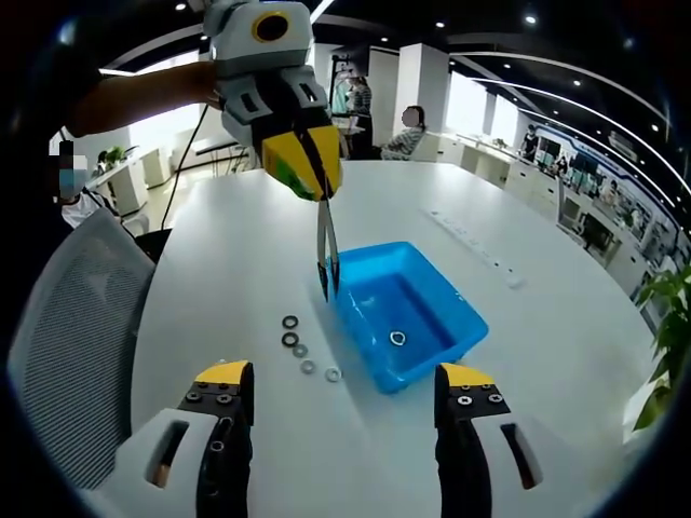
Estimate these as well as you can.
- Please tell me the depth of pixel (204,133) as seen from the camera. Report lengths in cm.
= 289.5
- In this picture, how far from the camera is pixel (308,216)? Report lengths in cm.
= 45.4
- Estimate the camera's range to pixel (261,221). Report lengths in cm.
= 43.0
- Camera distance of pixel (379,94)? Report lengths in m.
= 3.336
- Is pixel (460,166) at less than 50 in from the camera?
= nope
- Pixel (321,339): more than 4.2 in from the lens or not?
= yep
